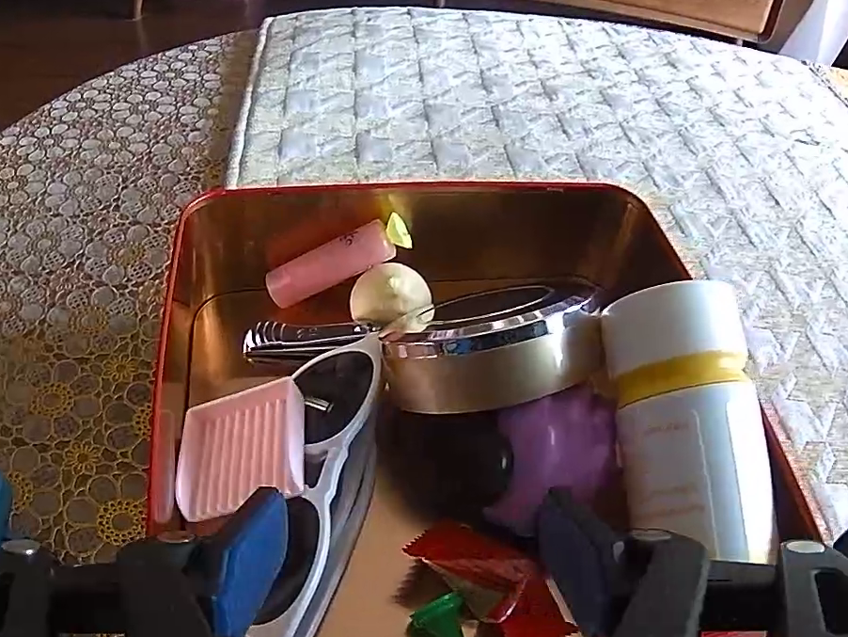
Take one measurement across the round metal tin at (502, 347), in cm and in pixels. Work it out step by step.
True size: about 6.7 cm
Edge pixels: (387, 371), (597, 329)
Size in the image = sqrt((597 - 387)^2 + (371 - 329)^2) = 214 px
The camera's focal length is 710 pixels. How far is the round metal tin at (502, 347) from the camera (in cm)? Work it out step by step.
Depth = focal length * true size / size in the image = 710 * 6.7 / 214 = 22.2 cm
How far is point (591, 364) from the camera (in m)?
0.21
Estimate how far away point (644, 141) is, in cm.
43.0
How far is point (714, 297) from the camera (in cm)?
19.6
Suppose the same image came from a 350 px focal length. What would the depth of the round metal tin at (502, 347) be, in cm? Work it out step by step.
Depth = focal length * true size / size in the image = 350 * 6.7 / 214 = 11.0 cm
